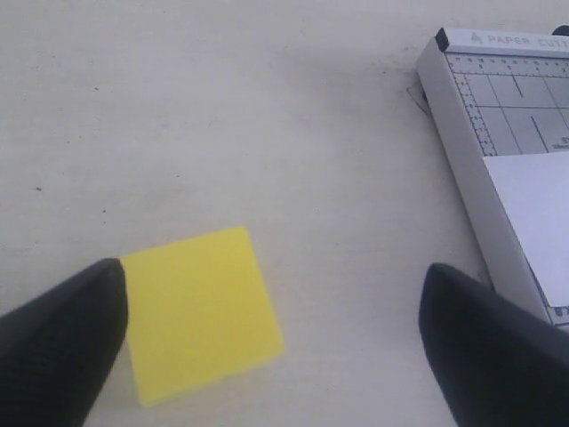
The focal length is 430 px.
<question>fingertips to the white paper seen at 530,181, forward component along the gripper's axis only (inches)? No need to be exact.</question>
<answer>6 inches.</answer>
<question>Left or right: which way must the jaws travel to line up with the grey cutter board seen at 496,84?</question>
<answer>Right.</answer>
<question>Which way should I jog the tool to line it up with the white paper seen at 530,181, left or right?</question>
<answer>Right.</answer>
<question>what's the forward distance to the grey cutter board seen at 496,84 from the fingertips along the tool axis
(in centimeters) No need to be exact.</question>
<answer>22 centimeters.</answer>
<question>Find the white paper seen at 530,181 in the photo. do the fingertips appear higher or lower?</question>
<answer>Lower.</answer>
